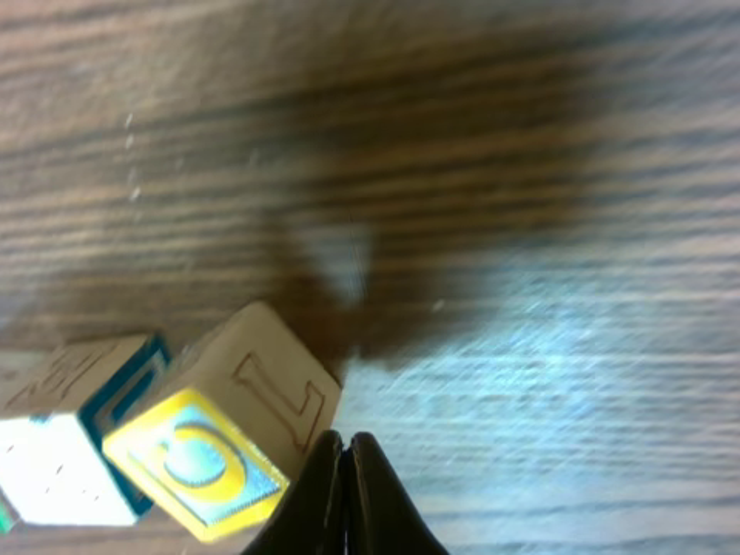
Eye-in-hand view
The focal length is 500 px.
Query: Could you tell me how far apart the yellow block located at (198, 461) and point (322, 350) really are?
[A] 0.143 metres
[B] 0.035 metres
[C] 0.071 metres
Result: [B]
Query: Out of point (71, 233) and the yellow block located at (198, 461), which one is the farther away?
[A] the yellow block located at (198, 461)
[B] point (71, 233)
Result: [B]
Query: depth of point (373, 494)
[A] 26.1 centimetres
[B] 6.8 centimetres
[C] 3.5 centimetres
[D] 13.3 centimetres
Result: [B]
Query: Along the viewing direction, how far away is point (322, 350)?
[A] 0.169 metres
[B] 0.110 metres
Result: [B]
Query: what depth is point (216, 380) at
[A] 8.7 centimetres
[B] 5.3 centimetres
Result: [A]
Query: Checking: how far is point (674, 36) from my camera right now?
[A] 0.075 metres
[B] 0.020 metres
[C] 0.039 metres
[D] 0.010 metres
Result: [A]
